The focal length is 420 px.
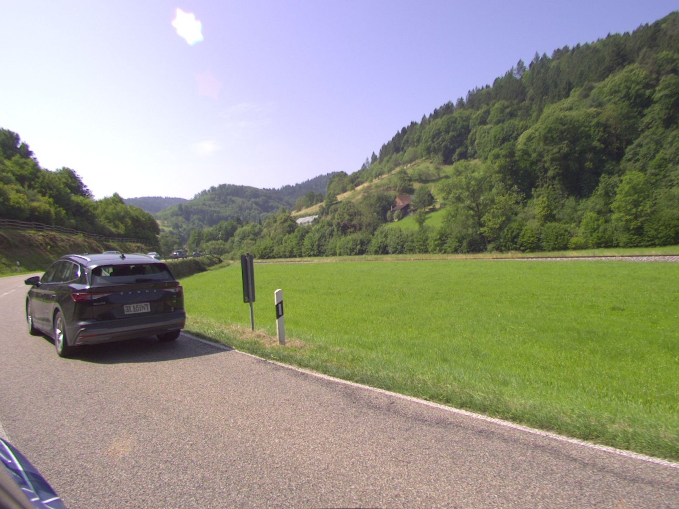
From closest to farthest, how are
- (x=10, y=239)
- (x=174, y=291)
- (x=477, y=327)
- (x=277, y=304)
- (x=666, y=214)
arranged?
(x=174, y=291) → (x=277, y=304) → (x=477, y=327) → (x=10, y=239) → (x=666, y=214)

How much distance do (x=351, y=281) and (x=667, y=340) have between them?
103 ft

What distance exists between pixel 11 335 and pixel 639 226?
90375 millimetres

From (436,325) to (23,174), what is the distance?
78.2 m

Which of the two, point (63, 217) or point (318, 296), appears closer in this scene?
point (318, 296)

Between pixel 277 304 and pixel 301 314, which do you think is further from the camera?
pixel 301 314

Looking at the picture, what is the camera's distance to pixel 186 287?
6093 millimetres

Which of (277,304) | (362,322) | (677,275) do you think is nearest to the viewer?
(277,304)

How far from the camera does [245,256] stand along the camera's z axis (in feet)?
29.7

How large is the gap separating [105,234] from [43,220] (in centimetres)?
2205

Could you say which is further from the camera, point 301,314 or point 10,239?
point 10,239

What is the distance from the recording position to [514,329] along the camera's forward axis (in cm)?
1493

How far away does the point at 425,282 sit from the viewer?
36253 millimetres

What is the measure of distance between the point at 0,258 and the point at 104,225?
44772mm

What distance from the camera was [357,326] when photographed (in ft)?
62.9

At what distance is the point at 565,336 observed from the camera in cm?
1368

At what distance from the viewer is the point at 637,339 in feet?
42.2

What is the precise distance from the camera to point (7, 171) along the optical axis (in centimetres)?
6134

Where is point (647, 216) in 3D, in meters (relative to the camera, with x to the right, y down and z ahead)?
(55.70, -6.63, 74.89)

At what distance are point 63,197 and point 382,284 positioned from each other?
65403 millimetres

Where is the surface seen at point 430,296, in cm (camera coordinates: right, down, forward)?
(593, 268, 2748)

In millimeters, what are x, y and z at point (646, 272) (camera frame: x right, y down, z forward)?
(23461, 1349, 31597)

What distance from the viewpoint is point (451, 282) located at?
114ft
